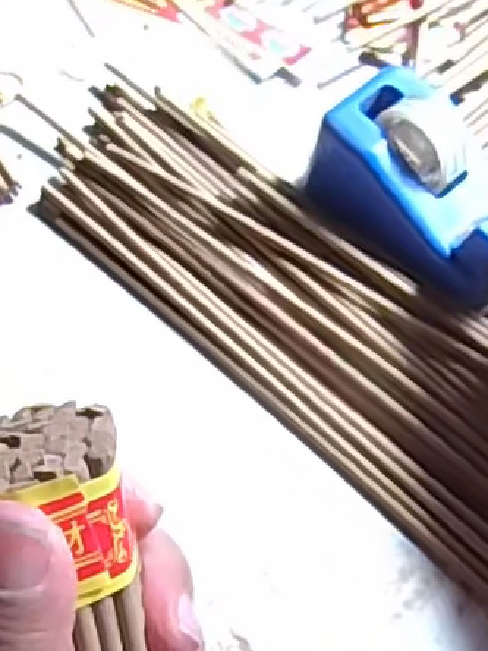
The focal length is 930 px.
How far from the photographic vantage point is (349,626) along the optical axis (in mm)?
355

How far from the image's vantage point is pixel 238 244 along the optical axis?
0.425 m

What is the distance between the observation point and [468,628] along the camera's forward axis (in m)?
0.357

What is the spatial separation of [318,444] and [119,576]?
9.03 inches

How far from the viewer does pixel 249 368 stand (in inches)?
15.89

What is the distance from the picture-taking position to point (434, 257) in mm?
409

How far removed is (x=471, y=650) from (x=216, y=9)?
1.119 feet

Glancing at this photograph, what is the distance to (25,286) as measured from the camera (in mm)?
420

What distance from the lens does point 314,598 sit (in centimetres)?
36.0

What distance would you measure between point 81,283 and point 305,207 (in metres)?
0.105

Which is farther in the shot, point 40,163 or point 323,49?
point 323,49

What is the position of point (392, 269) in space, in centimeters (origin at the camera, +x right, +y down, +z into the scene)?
(6.2, -2.3, 41.5)

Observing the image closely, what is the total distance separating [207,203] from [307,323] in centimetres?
7.4

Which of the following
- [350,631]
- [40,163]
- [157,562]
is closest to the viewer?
[157,562]

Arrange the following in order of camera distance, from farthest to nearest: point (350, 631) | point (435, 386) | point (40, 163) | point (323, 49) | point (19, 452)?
point (323, 49), point (40, 163), point (435, 386), point (350, 631), point (19, 452)

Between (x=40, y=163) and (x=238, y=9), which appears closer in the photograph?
(x=40, y=163)

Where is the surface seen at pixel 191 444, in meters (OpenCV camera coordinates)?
(-0.022, 0.050, 0.386)

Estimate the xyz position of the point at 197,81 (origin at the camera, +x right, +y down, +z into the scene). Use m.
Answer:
(-0.025, -0.119, 0.484)

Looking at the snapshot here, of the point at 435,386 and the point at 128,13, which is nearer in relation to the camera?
the point at 435,386

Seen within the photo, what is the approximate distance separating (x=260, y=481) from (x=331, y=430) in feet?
0.124

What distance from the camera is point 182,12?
505 mm

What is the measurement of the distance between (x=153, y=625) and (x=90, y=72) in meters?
0.355

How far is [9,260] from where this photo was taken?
0.424 meters
